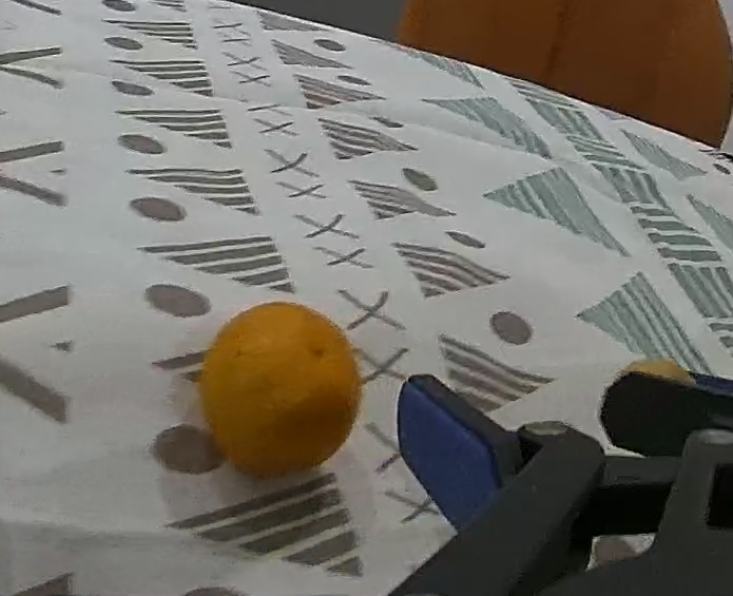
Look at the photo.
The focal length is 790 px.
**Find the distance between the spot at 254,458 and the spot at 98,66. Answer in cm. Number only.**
21.3

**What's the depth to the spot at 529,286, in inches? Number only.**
12.0

